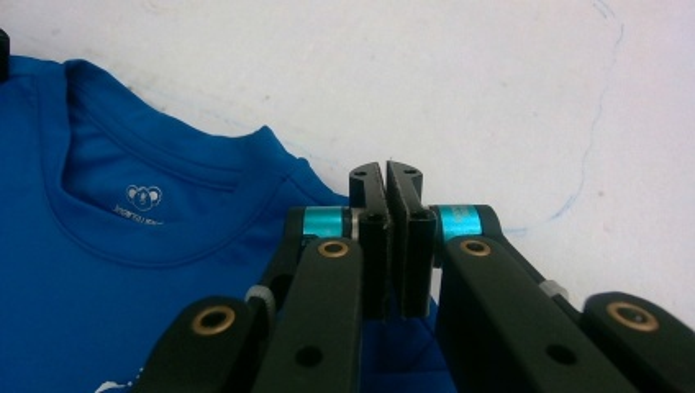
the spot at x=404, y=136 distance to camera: 17 cm
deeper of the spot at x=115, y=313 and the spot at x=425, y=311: the spot at x=115, y=313
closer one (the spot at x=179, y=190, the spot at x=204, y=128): the spot at x=179, y=190
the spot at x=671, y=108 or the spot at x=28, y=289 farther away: the spot at x=671, y=108
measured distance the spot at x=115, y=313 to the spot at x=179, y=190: 5 cm
